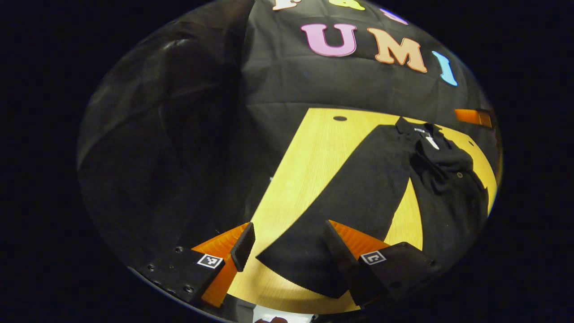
**Find the depth of the wooden table at (314, 157).
a. 582 mm b. 304 mm**
b.

**i need the depth for the surface at (217, 150)
a. 266 mm b. 1201 mm c. 565 mm d. 125 mm**
c.

**Need to know the nearer one: the surface at (204, 111) or the surface at (347, 217).
a. the surface at (347, 217) b. the surface at (204, 111)**
a.

**Which one is more distant from the lens: the surface at (354, 214) or the surface at (357, 89)?
a. the surface at (357, 89) b. the surface at (354, 214)**
a.

**Estimate depth: the surface at (234, 120).
a. 710 mm b. 468 mm**
a.

